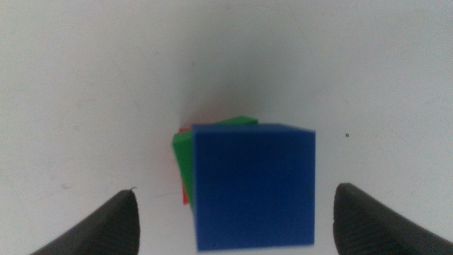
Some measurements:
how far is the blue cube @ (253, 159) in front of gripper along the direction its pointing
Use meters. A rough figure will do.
0.02 meters.
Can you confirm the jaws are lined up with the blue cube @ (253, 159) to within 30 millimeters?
Yes.
